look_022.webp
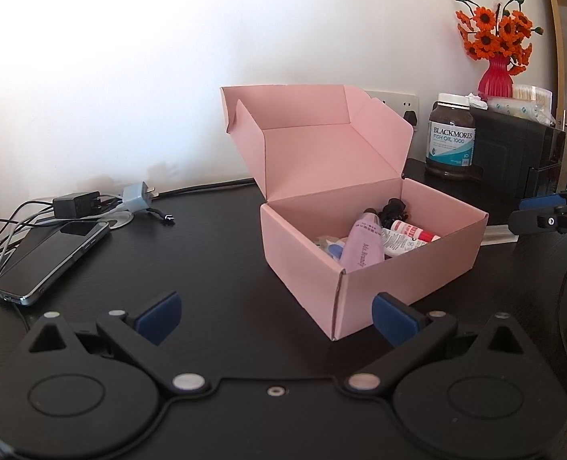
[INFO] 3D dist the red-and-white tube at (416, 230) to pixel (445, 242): 7.5 centimeters
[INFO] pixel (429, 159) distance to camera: 53.5 centimeters
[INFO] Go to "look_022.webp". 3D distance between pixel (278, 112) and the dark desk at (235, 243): 16.3 centimeters
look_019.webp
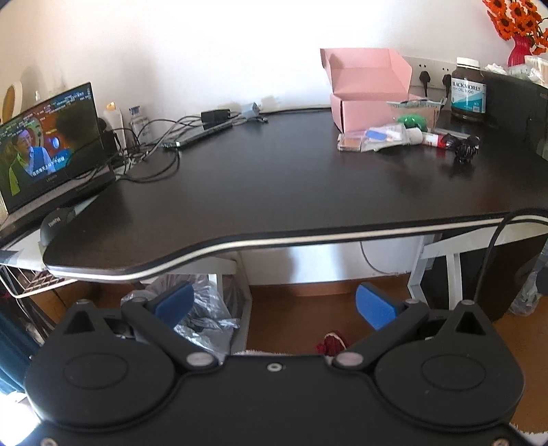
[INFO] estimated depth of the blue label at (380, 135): 32.2 centimeters
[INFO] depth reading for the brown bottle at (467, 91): 41.7 centimeters
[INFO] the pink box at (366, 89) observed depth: 45.2 centimeters
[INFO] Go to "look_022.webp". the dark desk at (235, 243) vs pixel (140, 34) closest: the dark desk at (235, 243)
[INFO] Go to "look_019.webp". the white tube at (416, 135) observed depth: 31.3 centimeters
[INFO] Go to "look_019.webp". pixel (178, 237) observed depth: 20.2 centimeters
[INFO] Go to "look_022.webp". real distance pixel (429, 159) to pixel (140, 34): 57.4 centimeters
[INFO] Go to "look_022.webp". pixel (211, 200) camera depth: 43.0 centimeters
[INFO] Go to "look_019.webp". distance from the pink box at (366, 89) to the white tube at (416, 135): 20.5 centimeters
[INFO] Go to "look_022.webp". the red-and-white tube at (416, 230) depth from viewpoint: 27.4 centimeters
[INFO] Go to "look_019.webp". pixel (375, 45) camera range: 54.5 centimeters
